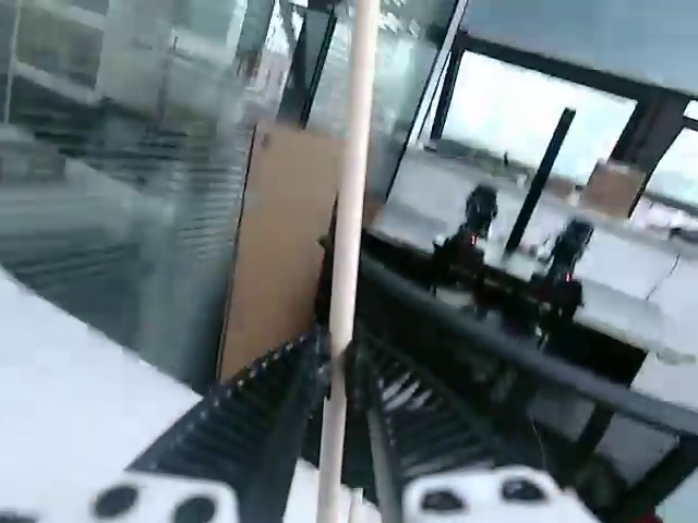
viewer distance to the surface at 121,52: 88.1 centimeters
3D dist the surface at 444,307 to the surface at 121,52: 76.1 centimeters
the surface at 113,230 range from camera: 97.4 centimeters
farther object (the surface at 443,216 | the surface at 33,302): the surface at 443,216
the surface at 29,495 observed depth: 38.2 centimeters
the surface at 113,230 to the surface at 29,495 straight line: 68.0 centimeters
further back: the surface at 444,307 or the surface at 159,339: the surface at 159,339
Distance (the surface at 443,216, the surface at 159,339): 140.5 centimeters
